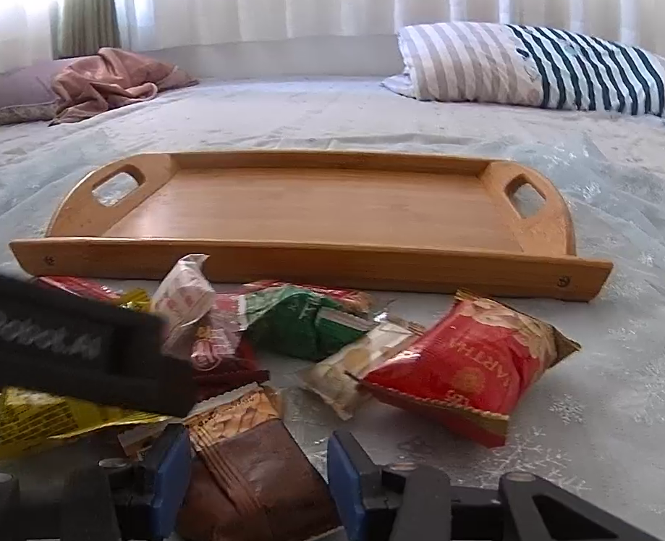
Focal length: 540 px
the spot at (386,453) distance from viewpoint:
0.180m
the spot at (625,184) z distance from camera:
0.462m
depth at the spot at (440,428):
0.189m
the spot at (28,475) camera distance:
0.158m
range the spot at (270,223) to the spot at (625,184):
0.341m
